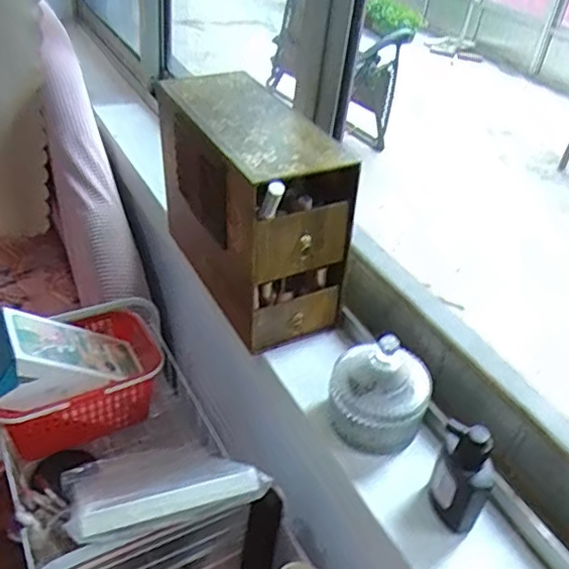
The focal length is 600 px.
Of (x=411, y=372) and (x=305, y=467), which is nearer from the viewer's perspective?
(x=411, y=372)

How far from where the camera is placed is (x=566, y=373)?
2211mm

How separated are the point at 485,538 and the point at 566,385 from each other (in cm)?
181.2

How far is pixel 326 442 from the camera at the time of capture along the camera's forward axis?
0.643 metres

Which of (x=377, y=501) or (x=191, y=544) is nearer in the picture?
(x=377, y=501)

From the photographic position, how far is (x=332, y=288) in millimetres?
737

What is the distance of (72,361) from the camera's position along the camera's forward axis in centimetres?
76.7

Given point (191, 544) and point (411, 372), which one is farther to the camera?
point (191, 544)

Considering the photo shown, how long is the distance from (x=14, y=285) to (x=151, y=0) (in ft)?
2.271

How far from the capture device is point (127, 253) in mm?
980

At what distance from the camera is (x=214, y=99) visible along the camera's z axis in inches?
28.57

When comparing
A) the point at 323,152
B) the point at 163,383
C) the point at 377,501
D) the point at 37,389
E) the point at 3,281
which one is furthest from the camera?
the point at 3,281

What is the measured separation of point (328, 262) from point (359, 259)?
7.1 centimetres

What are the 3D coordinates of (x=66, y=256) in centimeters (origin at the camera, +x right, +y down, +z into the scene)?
(-48.1, -6.1, 133.0)

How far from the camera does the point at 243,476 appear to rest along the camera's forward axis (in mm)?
586

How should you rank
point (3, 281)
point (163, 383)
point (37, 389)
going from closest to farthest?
1. point (37, 389)
2. point (163, 383)
3. point (3, 281)

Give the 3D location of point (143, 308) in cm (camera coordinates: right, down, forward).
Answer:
(-20.6, 3.5, 88.2)

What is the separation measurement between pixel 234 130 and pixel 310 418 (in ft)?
1.072

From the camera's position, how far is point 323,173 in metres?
0.625

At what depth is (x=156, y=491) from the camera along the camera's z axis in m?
0.567

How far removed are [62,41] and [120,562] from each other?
70.2 centimetres

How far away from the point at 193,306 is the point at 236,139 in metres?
0.300

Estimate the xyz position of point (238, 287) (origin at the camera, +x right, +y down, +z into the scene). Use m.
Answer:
(-0.053, 0.003, 0.694)
